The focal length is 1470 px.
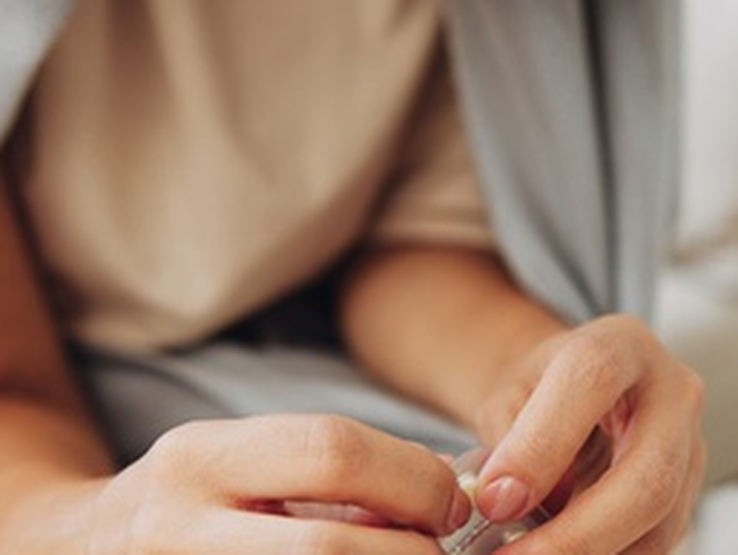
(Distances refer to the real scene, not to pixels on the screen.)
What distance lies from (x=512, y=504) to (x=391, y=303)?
1.17 ft

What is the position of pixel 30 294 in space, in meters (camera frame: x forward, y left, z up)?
(0.70, 0.15, -0.01)

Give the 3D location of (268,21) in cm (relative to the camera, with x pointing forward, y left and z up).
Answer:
(73, 5, 12)

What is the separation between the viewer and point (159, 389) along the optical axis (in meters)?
0.73

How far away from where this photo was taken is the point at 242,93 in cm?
73

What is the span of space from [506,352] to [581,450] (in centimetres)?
21

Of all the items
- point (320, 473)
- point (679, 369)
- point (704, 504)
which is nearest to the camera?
point (320, 473)

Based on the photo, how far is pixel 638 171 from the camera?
0.75 metres

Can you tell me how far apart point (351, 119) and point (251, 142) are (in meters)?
0.05

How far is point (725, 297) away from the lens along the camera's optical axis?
1.38 metres

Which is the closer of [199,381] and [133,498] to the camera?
[133,498]

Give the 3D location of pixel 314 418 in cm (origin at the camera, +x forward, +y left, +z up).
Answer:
(39, 1, -4)

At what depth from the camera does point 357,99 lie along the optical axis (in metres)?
0.75

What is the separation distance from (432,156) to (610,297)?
0.13 meters

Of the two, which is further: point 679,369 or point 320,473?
point 679,369

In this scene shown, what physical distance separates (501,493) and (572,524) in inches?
1.1

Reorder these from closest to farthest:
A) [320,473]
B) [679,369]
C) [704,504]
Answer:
[320,473] → [679,369] → [704,504]

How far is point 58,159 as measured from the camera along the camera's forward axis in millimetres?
707

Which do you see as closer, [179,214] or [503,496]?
[503,496]

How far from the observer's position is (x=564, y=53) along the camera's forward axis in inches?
28.7

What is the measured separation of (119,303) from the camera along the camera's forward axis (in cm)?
75

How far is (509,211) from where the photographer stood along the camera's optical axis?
747mm

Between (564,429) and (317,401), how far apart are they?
280mm
